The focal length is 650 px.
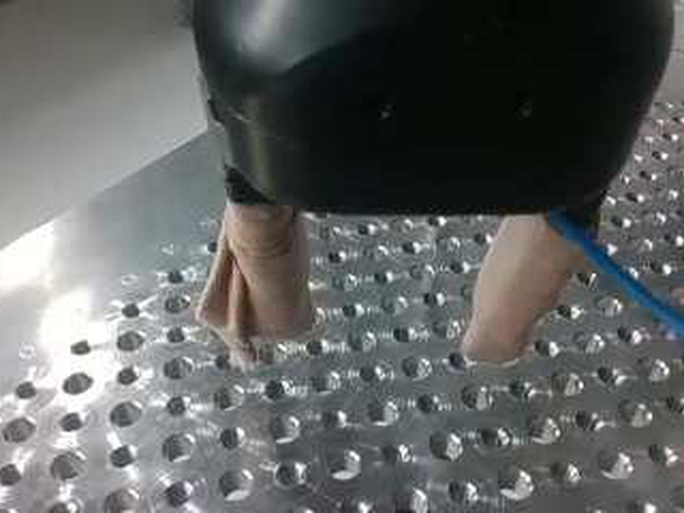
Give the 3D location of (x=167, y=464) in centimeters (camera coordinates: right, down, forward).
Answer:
(-4.6, 5.6, 17.3)

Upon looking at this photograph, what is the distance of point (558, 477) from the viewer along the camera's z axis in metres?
0.169

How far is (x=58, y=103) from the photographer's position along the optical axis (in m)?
1.772

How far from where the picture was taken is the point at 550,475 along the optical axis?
170mm

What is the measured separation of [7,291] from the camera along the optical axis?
0.224 m

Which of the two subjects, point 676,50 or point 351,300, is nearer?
point 351,300

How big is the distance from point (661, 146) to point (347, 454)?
0.217m

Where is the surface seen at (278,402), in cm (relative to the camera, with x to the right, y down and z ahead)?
(-1.8, 4.3, 18.8)

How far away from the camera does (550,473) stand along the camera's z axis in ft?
0.558

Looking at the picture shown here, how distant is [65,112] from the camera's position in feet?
5.698

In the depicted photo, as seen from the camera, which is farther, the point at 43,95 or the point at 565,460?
the point at 43,95

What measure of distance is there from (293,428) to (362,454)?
0.021 m

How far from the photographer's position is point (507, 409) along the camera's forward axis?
18.6 cm

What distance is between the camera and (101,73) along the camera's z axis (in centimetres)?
190.9

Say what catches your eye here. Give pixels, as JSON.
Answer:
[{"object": "blue cable", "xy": [670, 321]}]

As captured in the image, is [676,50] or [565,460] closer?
[565,460]

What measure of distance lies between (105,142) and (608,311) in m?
1.578

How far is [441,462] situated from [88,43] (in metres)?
2.183
